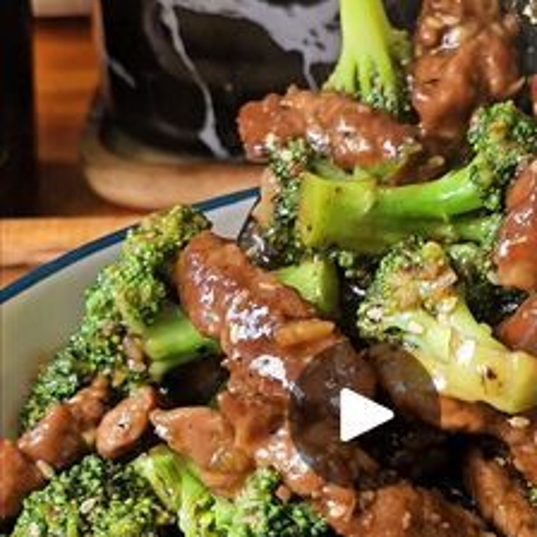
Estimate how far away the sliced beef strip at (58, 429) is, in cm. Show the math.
Edge pixels: (23, 454), (108, 382)
True span ≈ 2.6 cm
Span in pixels = √((108 − 23)² + (454 − 382)²) = 111 px
Focal length ≈ 1550 px
Distance = focal length × true span ÷ span in pixels = 1550 × 2.6 ÷ 111 = 36.3 cm
